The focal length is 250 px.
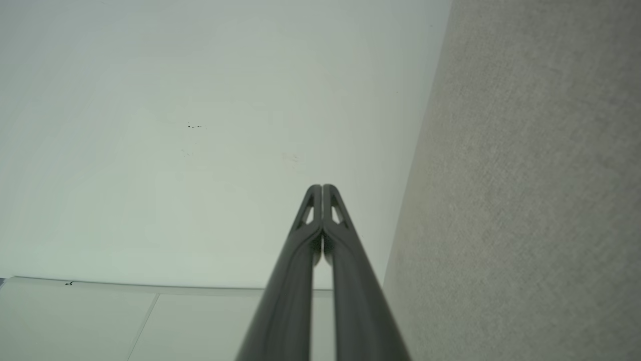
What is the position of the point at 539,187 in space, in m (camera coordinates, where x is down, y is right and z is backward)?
(0.006, 0.144, -0.154)

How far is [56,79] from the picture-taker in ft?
1.799

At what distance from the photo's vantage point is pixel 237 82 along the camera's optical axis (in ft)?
1.786

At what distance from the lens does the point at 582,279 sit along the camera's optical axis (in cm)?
12.6

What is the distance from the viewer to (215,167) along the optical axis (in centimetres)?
67.9

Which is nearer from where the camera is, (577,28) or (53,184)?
(577,28)

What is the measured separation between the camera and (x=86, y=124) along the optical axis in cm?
61.5

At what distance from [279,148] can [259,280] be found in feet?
1.997

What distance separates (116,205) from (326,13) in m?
0.844

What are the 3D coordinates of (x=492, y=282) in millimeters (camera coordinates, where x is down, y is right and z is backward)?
(87, 144, -198)

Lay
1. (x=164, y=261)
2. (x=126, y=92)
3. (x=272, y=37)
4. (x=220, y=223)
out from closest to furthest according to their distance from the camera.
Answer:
(x=272, y=37) → (x=126, y=92) → (x=220, y=223) → (x=164, y=261)

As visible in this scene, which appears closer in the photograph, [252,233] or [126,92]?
[126,92]

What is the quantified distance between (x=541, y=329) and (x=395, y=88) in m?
0.480

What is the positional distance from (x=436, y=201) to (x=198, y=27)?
0.547m

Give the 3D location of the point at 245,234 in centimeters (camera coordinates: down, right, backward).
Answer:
(19.2, -25.0, -83.2)

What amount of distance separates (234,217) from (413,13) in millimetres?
715

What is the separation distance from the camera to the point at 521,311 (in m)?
0.168

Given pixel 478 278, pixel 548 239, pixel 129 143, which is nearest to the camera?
pixel 548 239

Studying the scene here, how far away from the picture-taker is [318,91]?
21.43 inches

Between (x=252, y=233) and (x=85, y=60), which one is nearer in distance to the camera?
(x=85, y=60)

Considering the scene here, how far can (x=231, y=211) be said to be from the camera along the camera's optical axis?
2.529ft

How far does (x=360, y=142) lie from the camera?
2.000 feet

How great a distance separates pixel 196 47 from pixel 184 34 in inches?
1.26
